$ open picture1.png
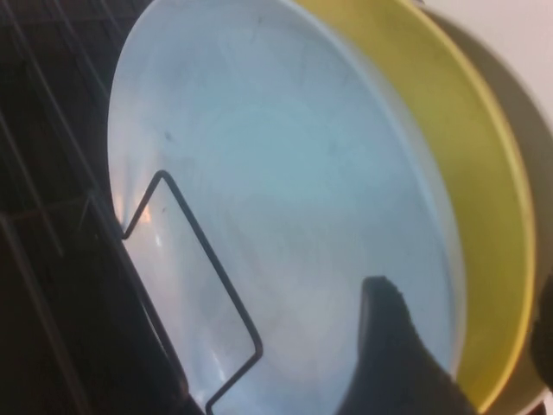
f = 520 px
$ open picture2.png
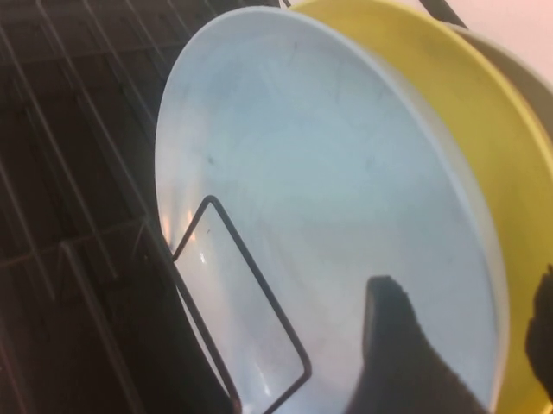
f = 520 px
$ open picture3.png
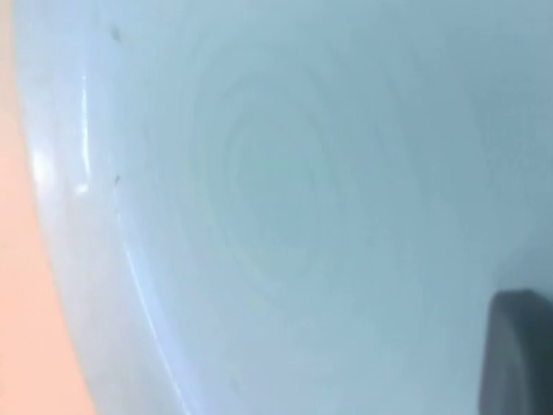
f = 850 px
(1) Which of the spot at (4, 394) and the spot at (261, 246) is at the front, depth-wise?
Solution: The spot at (261, 246).
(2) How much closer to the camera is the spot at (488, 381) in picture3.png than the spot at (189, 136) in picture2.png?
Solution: 11.8 centimetres.
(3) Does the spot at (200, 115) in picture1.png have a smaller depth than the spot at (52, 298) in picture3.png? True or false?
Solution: True.
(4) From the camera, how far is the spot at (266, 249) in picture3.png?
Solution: 17.1 centimetres.
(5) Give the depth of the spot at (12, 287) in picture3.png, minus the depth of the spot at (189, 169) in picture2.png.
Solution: 18.5 centimetres.
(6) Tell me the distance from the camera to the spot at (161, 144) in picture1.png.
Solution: 22.9 centimetres.
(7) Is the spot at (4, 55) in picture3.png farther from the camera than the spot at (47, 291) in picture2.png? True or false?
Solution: True.
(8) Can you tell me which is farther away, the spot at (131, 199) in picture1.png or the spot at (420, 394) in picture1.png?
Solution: The spot at (131, 199) in picture1.png.
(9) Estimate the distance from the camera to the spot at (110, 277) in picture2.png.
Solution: 27.1 centimetres.
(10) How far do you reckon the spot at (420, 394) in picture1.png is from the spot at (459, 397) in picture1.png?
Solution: 0.5 centimetres.
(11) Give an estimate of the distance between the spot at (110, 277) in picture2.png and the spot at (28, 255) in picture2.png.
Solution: 4.1 centimetres.
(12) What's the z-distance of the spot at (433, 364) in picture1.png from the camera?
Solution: 7.8 centimetres.
